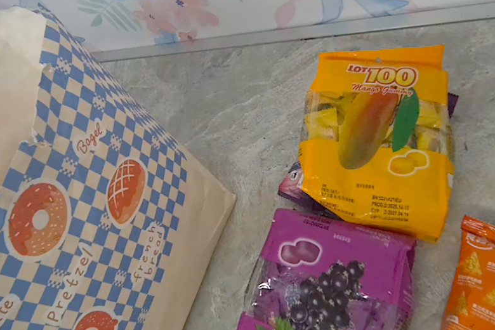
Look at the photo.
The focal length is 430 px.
Toward which side of the frame must the purple multicoloured packet at <290, 185> be moved to get to the mango gummy packet at <375, 153>? Say left or right. Format: JSON
Answer: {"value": "right"}
Please say whether the mango gummy packet at <375, 153> is too wide for gripper fingers that open to 0.06 m. Format: JSON
Answer: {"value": true}
